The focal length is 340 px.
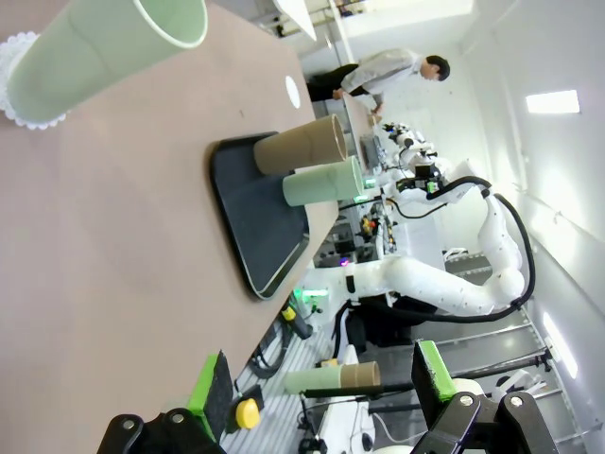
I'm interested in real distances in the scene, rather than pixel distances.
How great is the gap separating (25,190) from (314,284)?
93.3 cm

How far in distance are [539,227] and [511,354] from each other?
4.614 ft

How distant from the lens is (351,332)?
8.297ft

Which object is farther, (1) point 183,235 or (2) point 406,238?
(2) point 406,238

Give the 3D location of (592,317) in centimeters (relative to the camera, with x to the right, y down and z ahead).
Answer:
(240.9, 70.3, 207.3)

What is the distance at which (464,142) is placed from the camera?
472.7 cm

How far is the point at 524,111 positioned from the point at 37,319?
3.862 m

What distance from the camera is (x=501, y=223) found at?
0.980m

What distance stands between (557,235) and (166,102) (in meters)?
3.401

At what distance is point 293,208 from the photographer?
2.500ft

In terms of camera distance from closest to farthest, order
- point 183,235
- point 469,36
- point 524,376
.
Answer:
point 183,235
point 524,376
point 469,36

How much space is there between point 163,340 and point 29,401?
167 mm

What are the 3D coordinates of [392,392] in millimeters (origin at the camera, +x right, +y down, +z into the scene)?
(210, 371, 728)

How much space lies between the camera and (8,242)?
188mm

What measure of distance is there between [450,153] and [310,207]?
467.9 centimetres

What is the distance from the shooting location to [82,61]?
167 mm

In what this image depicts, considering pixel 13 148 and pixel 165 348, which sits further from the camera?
pixel 165 348

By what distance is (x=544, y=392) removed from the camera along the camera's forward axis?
2431mm

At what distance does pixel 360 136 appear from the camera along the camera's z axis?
2432 mm

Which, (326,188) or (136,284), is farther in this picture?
(326,188)

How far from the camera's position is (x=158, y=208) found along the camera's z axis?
1.189ft

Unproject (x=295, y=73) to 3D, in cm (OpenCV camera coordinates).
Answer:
(-2.2, -49.8, 100.5)

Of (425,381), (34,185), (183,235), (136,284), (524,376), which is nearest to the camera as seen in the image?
(425,381)
